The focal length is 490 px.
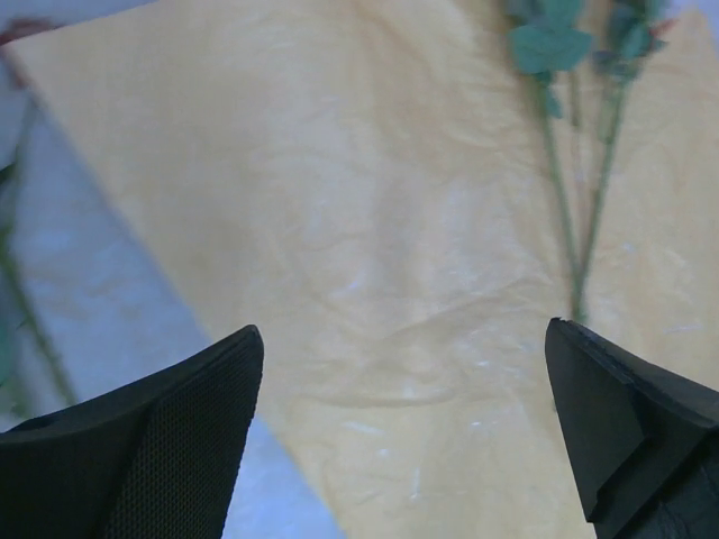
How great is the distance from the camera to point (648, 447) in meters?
0.085

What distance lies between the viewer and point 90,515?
2.86 inches

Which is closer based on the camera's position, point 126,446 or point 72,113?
point 126,446

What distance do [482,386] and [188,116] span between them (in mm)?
287

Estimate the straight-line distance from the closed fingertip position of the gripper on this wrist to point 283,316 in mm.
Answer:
208

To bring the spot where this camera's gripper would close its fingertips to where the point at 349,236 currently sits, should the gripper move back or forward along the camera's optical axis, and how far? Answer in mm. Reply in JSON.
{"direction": "forward", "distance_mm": 204}

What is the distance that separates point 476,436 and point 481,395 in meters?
0.031

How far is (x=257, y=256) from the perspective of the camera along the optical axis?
1.120ft

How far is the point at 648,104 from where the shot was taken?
408mm

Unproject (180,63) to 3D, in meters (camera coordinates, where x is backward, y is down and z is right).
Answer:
(-0.328, -0.134, -0.116)

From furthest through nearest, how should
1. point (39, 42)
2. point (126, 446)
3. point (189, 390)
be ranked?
point (39, 42) → point (189, 390) → point (126, 446)

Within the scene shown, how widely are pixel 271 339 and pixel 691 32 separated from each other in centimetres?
47.0

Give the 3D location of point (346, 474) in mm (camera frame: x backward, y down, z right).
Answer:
(-349, 147, -9)

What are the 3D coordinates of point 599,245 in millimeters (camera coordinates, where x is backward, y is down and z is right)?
(-395, -21, 205)

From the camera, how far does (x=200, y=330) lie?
0.335m

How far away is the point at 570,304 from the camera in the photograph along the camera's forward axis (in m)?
0.389

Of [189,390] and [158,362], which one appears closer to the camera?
[189,390]

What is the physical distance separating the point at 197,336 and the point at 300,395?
80mm

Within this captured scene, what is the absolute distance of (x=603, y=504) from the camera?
0.107 meters

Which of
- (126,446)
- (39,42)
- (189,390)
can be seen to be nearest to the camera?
(126,446)

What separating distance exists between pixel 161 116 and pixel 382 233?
0.544 ft

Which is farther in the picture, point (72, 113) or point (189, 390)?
point (72, 113)

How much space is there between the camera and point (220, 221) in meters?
0.338

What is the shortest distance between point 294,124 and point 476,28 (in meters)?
0.172

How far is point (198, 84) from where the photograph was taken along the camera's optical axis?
1.080 feet

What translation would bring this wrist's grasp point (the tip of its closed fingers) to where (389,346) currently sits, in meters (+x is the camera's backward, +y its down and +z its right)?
(-0.210, 0.037, 0.007)

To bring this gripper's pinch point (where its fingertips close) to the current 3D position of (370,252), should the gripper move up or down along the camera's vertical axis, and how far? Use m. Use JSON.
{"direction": "up", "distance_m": 0.032}
